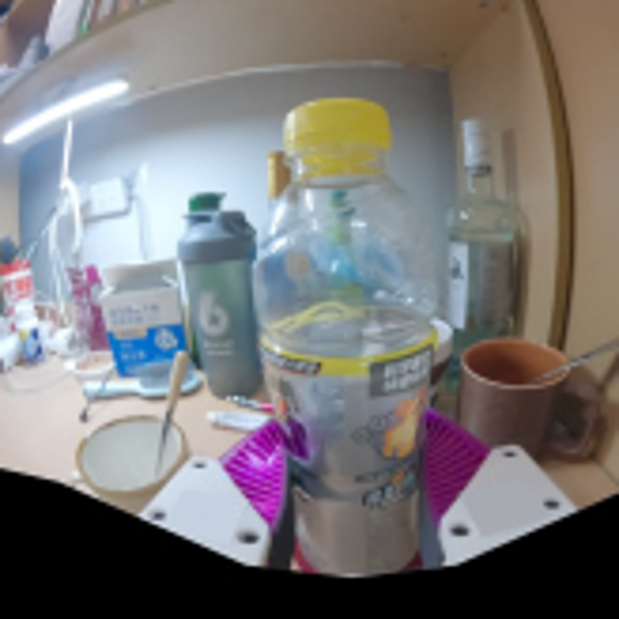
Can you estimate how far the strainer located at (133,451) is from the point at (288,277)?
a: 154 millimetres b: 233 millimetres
b: 233 millimetres
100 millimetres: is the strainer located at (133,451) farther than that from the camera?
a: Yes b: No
a: Yes
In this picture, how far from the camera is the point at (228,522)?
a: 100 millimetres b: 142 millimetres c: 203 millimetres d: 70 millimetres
d: 70 millimetres
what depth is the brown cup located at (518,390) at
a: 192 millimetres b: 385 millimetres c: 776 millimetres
a: 192 millimetres
